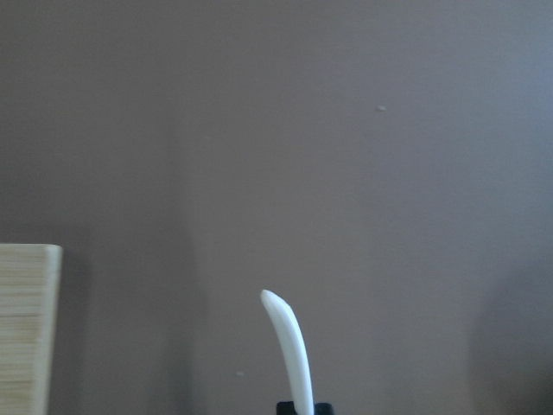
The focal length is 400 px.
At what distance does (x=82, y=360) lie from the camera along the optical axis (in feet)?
0.670

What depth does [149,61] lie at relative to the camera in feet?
0.734

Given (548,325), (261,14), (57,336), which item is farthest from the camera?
(548,325)

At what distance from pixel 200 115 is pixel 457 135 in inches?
6.30

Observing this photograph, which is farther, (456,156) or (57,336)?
(456,156)

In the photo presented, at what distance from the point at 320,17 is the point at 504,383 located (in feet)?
0.826

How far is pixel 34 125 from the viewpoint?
0.693ft

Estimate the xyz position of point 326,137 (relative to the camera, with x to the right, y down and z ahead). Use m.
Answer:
(0.029, -0.043, 0.239)

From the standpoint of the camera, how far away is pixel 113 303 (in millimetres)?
210

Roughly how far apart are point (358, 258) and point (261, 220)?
0.062 meters

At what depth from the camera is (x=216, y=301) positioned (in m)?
0.221

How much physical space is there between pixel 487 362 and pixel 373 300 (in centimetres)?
8.5

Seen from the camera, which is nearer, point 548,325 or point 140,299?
point 140,299

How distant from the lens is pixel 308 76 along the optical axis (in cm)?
23.9

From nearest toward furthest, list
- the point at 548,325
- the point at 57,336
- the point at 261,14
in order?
the point at 57,336 < the point at 261,14 < the point at 548,325

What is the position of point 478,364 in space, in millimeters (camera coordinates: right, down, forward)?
(124, 95, 246)

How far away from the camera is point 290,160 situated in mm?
234

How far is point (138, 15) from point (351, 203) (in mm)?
161

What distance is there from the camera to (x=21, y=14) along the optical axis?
8.41 inches

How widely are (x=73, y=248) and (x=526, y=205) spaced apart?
27.5 cm

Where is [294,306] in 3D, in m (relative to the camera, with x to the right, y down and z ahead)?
(0.010, 0.055, 0.227)

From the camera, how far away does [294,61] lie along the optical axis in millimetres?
238
